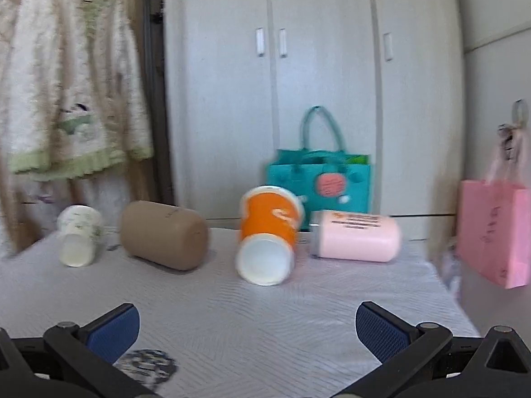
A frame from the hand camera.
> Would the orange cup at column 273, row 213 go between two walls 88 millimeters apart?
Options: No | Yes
Yes
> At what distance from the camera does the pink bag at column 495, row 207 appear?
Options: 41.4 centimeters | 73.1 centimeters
73.1 centimeters
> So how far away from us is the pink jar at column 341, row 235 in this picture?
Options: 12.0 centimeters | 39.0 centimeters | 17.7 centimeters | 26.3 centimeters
39.0 centimeters
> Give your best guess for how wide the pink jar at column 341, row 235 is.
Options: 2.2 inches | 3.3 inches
2.2 inches
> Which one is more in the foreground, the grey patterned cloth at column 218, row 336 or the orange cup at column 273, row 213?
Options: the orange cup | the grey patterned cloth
the grey patterned cloth
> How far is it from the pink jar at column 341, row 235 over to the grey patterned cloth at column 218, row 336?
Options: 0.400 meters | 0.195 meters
0.195 meters
